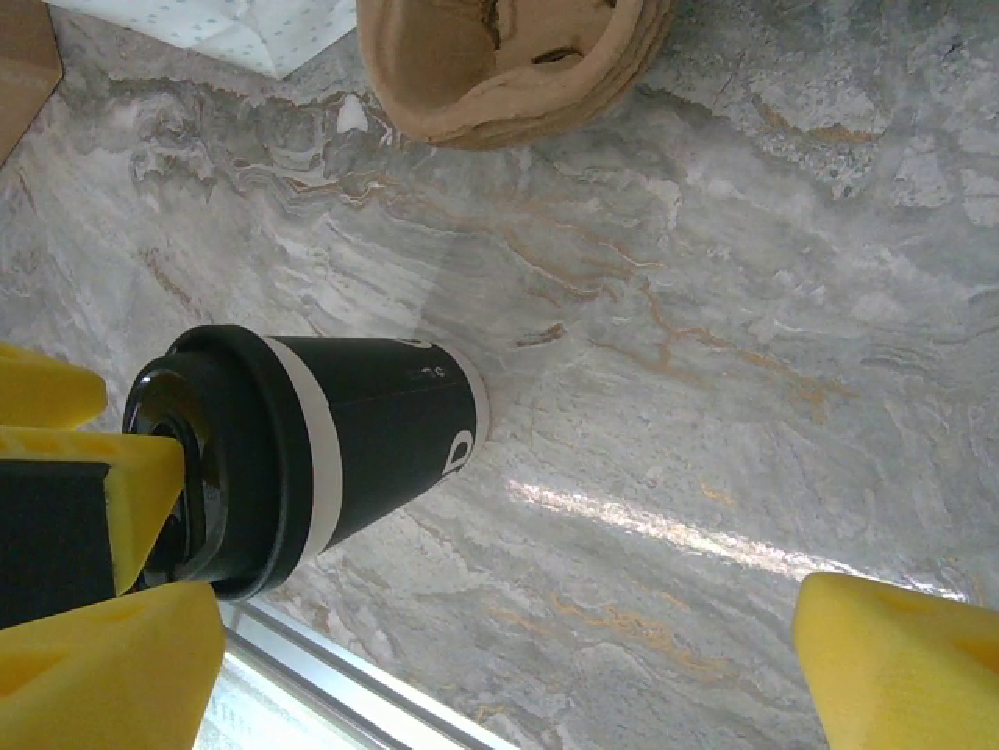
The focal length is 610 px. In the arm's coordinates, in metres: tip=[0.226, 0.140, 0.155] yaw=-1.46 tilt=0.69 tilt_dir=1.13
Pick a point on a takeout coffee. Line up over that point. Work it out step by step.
Takeout coffee: at (367, 430)
Going straight down, the gripper lands at: (744, 440)
Error right in the image: about -0.096 m
Error up in the image: about 0.008 m
Image right, in the arm's axes = (cos(yaw), sin(yaw)) = (cos(-1.46), sin(-1.46)) = (0.111, -0.994)
Image up, in the arm's axes = (-sin(yaw), cos(yaw)) = (0.994, 0.111)
Move = error right * image right + error up * image up = -0.096 * (0.111, -0.994) + 0.008 * (0.994, 0.111) = (-0.003, 0.096) m
Target = tip + move = (0.226, 0.140) + (-0.003, 0.096) = (0.223, 0.236) m
Length of the move = sqrt((-0.003)^2 + 0.096^2) = 0.096 m
Lined up before moving (within 0.02 m)? 0.096 >= 0.02, so no
